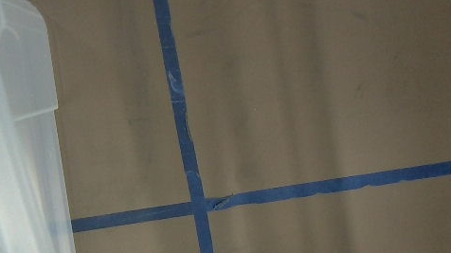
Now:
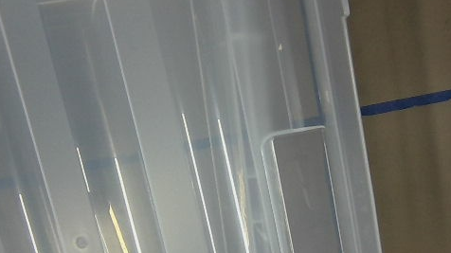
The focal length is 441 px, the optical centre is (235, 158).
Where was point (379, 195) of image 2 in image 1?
out of view
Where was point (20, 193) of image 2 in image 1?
out of view
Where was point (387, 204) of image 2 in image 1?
out of view
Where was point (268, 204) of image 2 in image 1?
out of view
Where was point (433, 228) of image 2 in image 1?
out of view
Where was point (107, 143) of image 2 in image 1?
out of view
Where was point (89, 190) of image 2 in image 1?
out of view
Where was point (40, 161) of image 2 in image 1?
out of view
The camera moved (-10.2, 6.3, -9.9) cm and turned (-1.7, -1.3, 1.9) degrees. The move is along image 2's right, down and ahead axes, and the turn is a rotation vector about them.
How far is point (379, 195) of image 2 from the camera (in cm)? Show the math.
Match in image 1: out of view, so can't triangulate
Depth ~ 43.9 cm
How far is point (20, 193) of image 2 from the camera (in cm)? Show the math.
Match in image 1: out of view, so can't triangulate
Depth ~ 43.1 cm
